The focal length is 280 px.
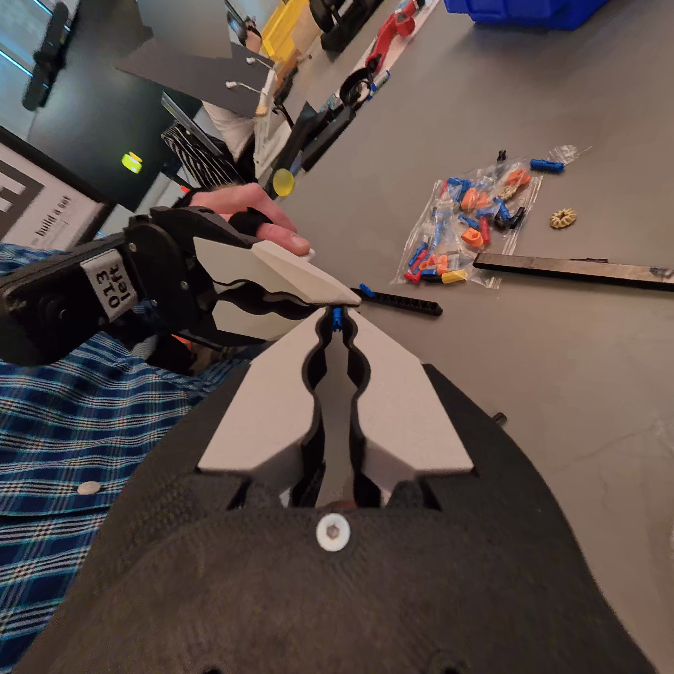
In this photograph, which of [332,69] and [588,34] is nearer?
[588,34]

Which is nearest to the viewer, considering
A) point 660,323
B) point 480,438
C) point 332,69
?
point 480,438

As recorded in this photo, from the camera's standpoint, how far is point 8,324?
0.126 meters

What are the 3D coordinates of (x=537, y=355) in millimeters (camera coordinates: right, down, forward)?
(109, 10, 153)

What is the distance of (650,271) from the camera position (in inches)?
5.12

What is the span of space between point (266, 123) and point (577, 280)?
105.1 cm

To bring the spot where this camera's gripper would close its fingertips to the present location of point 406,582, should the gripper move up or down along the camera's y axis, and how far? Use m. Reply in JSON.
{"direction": "down", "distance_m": 0.053}

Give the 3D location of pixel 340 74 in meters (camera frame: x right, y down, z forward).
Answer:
(0.009, -0.685, 0.738)

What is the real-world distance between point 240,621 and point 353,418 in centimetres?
4.4

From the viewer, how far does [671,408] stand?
0.114 m

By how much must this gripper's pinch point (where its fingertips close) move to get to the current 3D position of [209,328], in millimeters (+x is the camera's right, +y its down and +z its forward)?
(-91, 9, 47)

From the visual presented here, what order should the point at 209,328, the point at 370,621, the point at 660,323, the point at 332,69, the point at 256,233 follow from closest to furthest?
the point at 370,621 < the point at 660,323 < the point at 256,233 < the point at 209,328 < the point at 332,69

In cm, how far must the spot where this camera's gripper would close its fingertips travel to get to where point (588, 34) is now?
30.7

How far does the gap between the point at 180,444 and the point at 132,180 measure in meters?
4.123

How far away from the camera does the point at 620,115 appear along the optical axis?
0.178 m

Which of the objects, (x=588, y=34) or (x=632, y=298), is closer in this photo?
(x=632, y=298)

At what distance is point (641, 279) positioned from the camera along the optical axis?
0.429ft

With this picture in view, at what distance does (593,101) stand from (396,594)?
0.992ft

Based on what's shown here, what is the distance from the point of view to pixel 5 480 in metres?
0.167

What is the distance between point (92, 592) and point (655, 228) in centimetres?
24.1

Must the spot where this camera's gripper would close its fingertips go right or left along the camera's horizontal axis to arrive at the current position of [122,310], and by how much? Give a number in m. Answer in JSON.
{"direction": "left", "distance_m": 0.142}

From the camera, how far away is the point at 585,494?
4.70 inches

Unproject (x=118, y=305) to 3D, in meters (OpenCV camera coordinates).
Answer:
(-0.141, -0.021, 0.183)

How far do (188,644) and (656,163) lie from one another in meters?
0.263

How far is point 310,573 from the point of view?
0.045m

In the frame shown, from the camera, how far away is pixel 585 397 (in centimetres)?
13.3

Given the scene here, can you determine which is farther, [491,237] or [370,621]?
[491,237]
